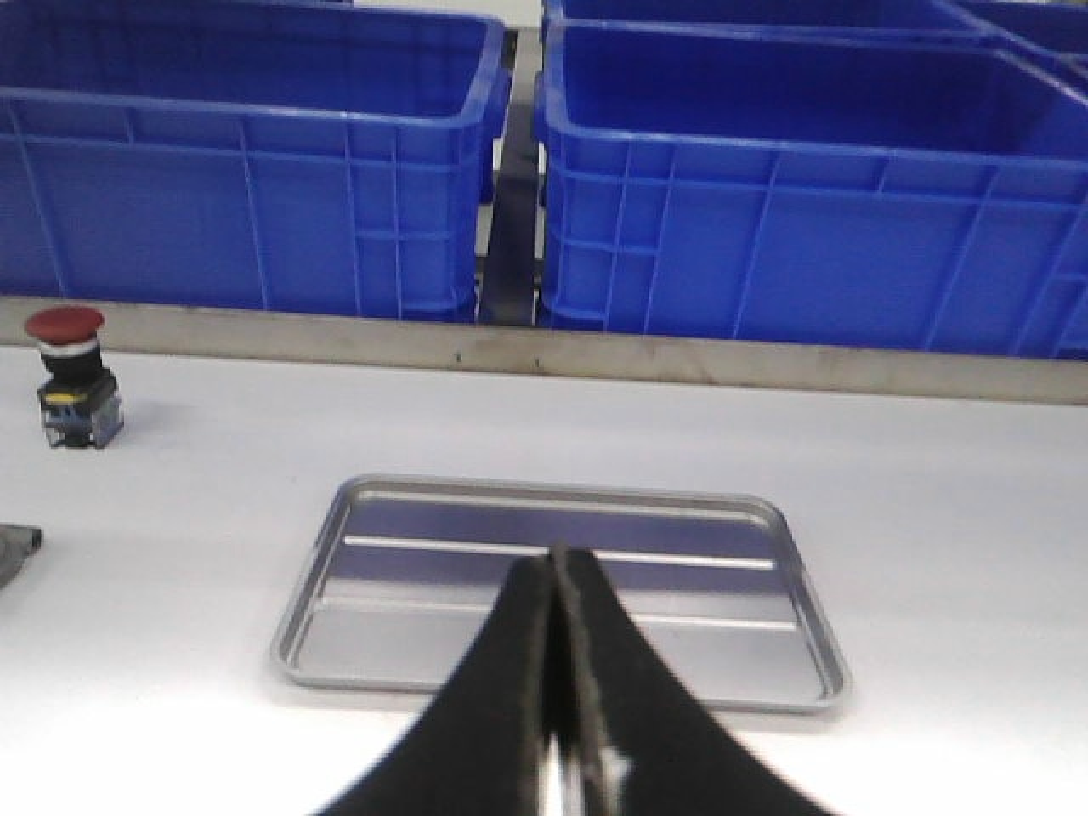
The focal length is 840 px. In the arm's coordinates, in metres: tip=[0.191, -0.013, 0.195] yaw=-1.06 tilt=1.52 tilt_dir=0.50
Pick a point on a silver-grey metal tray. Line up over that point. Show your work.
Silver-grey metal tray: pixel (413, 553)
Where the gripper would land: below the image
Error right in the image ≈ -0.054 m
Error up in the image ≈ 0.251 m
Image right, in the arm's axes = (cos(yaw), sin(yaw)) = (cos(-1.06), sin(-1.06)) = (0.489, -0.872)
Image up, in the arm's axes = (-sin(yaw), cos(yaw)) = (0.872, 0.489)
Move = error right × image right + error up × image up = -0.054 × (0.489, -0.872) + 0.251 × (0.872, 0.489) = (0.192, 0.170) m
New position = tip + move = (0.191, -0.013) + (0.192, 0.170) = (0.383, 0.157) m
Distance to move = √(0.192² + 0.170²) = 0.256 m
Lined up already (within 0.02 m)? 0.256 ≥ 0.02, so no
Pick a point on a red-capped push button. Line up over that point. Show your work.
Red-capped push button: pixel (65, 323)
Where the gripper would land: below the image
Error right in the image ≈ -0.254 m
Error up in the image ≈ 0.336 m
Image right, in the arm's axes = (cos(yaw), sin(yaw)) = (cos(-1.06), sin(-1.06)) = (0.489, -0.872)
Image up, in the arm's axes = (-sin(yaw), cos(yaw)) = (0.872, 0.489)
Move = error right × image right + error up × image up = -0.254 × (0.489, -0.872) + 0.336 × (0.872, 0.489) = (0.169, 0.386) m
New position = tip + move = (0.191, -0.013) + (0.169, 0.386) = (0.360, 0.373) m
Distance to move = √(0.169² + 0.386²) = 0.421 m
Lined up already (within 0.02 m)? 0.421 ≥ 0.02, so no
